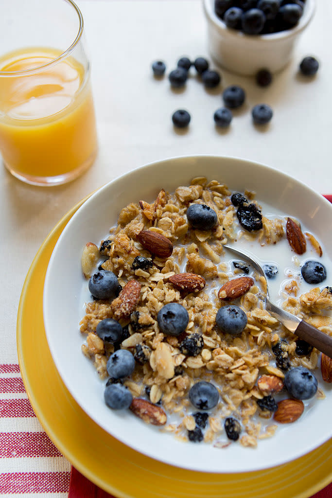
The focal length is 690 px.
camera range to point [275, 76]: 53.6 cm
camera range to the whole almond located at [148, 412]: 34.9 cm
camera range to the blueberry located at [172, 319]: 35.9 cm
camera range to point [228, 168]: 42.0 cm
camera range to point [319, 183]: 48.2 cm
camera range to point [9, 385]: 40.2 cm
